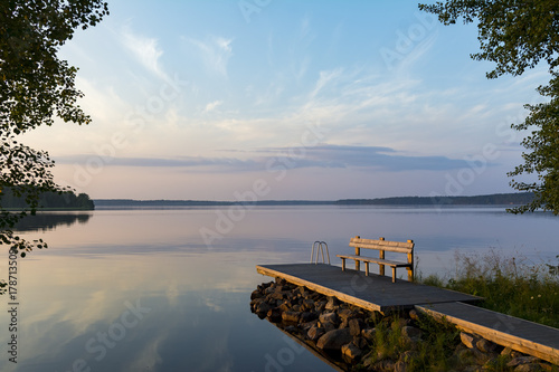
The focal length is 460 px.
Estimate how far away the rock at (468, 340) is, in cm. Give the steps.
Edge pixels: (459, 334), (476, 345)
Actual size ≈ 34.7 cm
Apparent size = √((476 − 459)² + (345 − 334)²) = 20 px
Depth = focal length × actual size ÷ apparent size = 460 × 34.7 ÷ 20 = 798.1 cm
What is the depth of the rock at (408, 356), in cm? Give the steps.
Edge pixels: (400, 361), (414, 350)
Actual size ≈ 31.7 cm
Apparent size = √((414 − 400)² + (361 − 350)²) = 18 px
Depth = focal length × actual size ÷ apparent size = 460 × 31.7 ÷ 18 = 810.1 cm
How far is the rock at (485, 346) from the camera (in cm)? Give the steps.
Edge pixels: (476, 341), (495, 350)
Actual size ≈ 35.5 cm
Apparent size = √((495 − 476)² + (350 − 341)²) = 21 px
Depth = focal length × actual size ÷ apparent size = 460 × 35.5 ÷ 21 = 777.6 cm
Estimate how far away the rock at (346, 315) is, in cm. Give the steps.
Edge pixels: (337, 314), (354, 314)
Actual size ≈ 38.5 cm
Apparent size = 354 − 337 = 17 px
Depth = focal length × actual size ÷ apparent size = 460 × 38.5 ÷ 17 = 1041.8 cm
